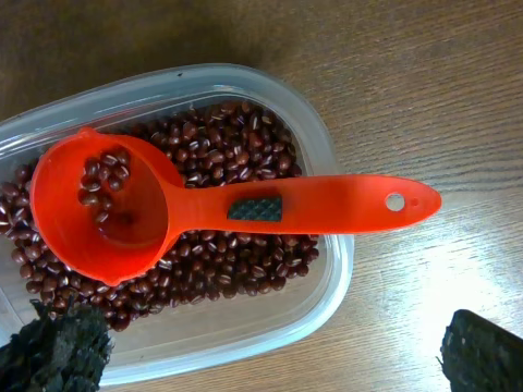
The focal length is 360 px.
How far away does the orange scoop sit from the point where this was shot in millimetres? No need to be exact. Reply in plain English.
125 mm.
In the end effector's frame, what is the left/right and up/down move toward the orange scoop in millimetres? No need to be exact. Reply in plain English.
Correction is 19 mm right and 16 mm up.
